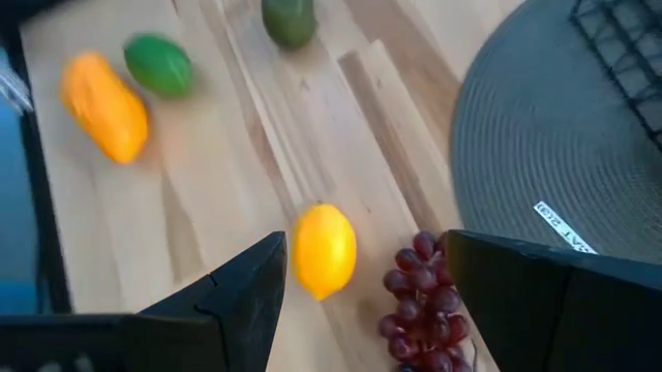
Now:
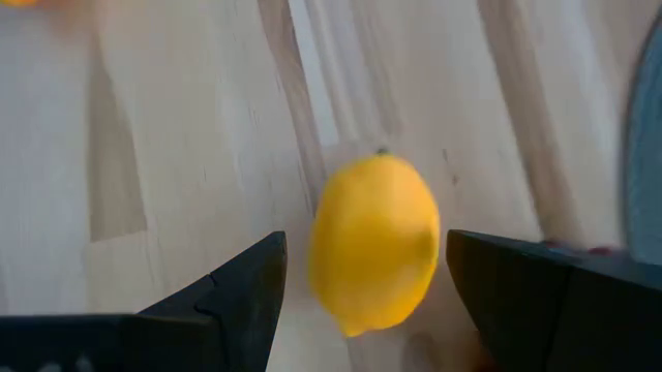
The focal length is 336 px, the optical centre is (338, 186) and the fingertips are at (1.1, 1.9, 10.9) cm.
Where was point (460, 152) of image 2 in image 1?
[369, 195]
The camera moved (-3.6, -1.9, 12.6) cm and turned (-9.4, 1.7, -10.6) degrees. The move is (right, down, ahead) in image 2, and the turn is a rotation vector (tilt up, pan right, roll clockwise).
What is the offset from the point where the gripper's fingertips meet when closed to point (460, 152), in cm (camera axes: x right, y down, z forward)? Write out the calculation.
Same point in image 1: (369, 195)
Lens distortion: small
Corrected for the turn = (369, 195) rotated by (9.4, -1.7, 10.6) degrees = (362, 145)
Parallax in x = 362 - 460 = -98 px
Pixels from centre = 362 - 338 = 24 px
Depth = (focal length * move right - pixels from centre * move ahead) / parallax = (336 * (-3.6) - 24 * 12.6) / (-98) = (-1209.6 - 302.4) / (-98) = -1512 / (-98) = 15.4 cm
Right of the camera = (x - centre x) * depth / focal length = (460 - 338) * 15.4 / 336 = 5.6 cm
Down from the camera = (y - centre y) * depth / focal length = (152 - 186) * 15.4 / 336 = -1.6 cm
Offset = (right, down, depth) - fingertips = (5.6, -1.6, 15.4) - (1.1, 1.9, 10.9) = (4.5, -3.5, 4.5) cm
Is that point where the fingertips would close? no
